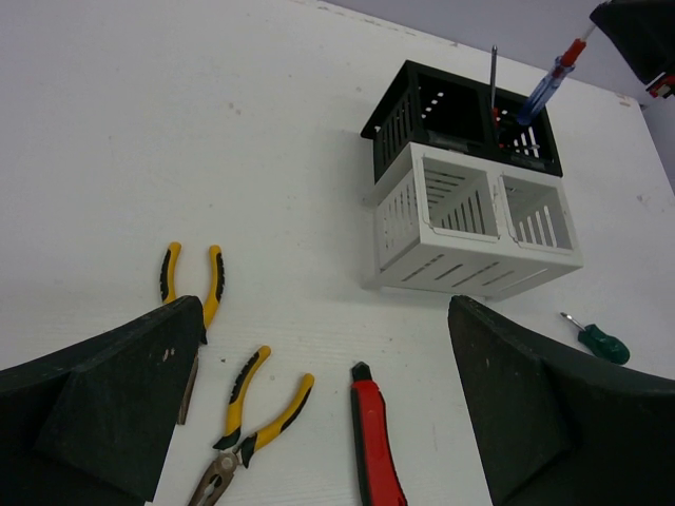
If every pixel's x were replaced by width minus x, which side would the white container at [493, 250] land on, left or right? left
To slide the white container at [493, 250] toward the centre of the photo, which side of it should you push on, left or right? right
